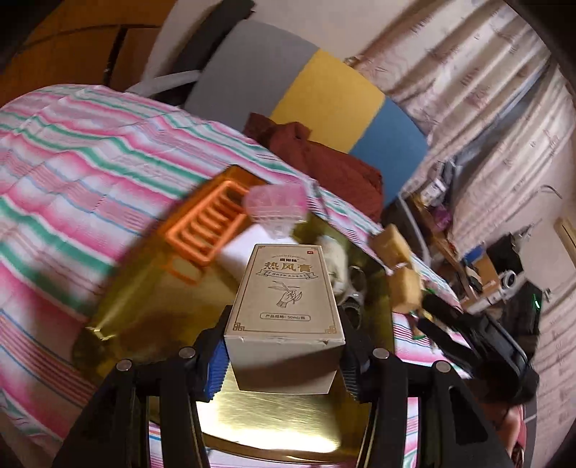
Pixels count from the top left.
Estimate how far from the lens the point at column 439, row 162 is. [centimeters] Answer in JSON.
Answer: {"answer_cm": 102.3}
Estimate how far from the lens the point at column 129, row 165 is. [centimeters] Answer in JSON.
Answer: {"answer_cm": 22.8}
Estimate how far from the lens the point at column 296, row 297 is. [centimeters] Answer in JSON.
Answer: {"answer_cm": 11.1}
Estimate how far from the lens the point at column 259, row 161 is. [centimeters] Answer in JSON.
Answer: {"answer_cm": 39.9}
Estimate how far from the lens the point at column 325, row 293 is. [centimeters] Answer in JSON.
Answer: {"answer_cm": 11.4}
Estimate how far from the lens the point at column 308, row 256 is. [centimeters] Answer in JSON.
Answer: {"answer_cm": 14.8}
